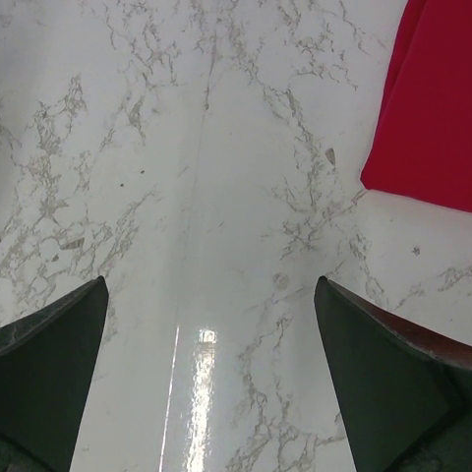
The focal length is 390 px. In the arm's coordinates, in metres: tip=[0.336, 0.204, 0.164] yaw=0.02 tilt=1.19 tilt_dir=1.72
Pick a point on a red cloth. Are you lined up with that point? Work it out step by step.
Red cloth: pixel (450, 147)
Spot straight below the gripper: (272, 321)
Offset right in the picture ≈ 0.129 m
Offset up in the picture ≈ 0.106 m
Picture right, in the arm's axes = (cos(yaw), sin(yaw)) = (cos(0.02), sin(0.02)) = (1.000, 0.020)
Picture up, in the arm's axes = (-sin(yaw), cos(yaw)) = (-0.020, 1.000)
Move = offset right * picture right + offset up * picture up = 0.129 * (1.000, 0.020) + 0.106 * (-0.020, 1.000) = (0.127, 0.109) m
New position = tip + move = (0.336, 0.204) + (0.127, 0.109) = (0.463, 0.313) m
Length of the move = sqrt(0.127^2 + 0.109^2) = 0.167 m
Lined up (within 0.02 m)? 0.167 >= 0.02, so no
